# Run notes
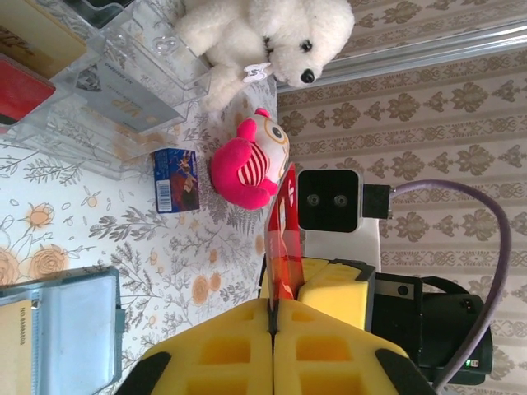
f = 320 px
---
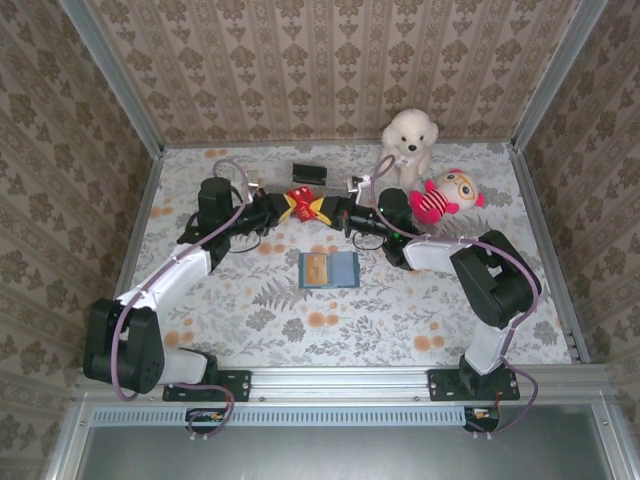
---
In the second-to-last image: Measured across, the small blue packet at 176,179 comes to 5.3 cm.
